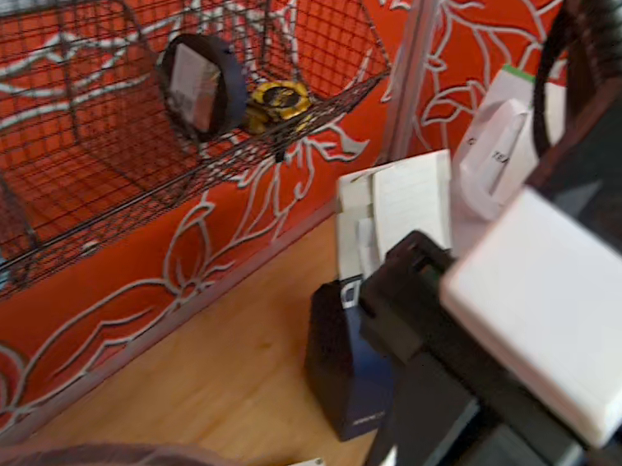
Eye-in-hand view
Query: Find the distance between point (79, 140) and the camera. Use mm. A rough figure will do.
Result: 471 mm
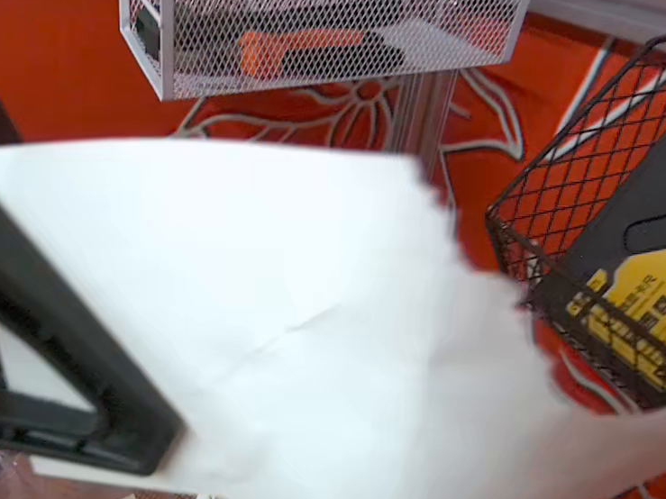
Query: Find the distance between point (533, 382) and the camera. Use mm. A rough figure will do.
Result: 89 mm
